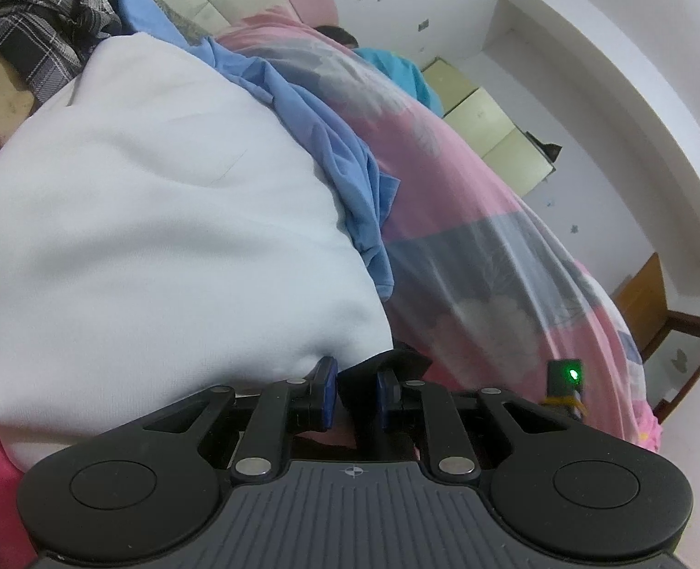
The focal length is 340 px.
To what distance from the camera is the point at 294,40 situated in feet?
1.115

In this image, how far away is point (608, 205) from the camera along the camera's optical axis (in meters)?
2.026

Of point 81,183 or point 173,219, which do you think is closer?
point 81,183

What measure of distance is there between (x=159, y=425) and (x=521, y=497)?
85mm

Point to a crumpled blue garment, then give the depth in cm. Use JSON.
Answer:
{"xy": [335, 167], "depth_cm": 23.9}

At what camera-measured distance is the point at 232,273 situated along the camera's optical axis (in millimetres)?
124

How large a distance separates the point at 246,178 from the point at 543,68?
2966 mm

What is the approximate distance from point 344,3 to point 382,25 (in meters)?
0.348

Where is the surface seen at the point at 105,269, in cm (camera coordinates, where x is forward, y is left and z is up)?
(8.2, 7.2, 0.4)

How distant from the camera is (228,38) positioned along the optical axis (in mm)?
356

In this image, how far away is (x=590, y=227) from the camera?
2.087 metres

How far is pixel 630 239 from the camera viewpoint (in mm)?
1992

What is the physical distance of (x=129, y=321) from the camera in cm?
8.3

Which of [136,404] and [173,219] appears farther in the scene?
[173,219]

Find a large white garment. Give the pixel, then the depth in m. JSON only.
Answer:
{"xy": [161, 223], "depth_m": 0.104}

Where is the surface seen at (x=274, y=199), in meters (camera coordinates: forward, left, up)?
(0.172, 0.040, 0.044)

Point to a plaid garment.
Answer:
(36, 34)

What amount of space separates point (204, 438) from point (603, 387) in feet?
1.416

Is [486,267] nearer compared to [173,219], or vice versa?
[173,219]

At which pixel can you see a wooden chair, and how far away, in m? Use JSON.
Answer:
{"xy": [648, 300], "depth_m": 1.773}

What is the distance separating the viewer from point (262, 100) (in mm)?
234
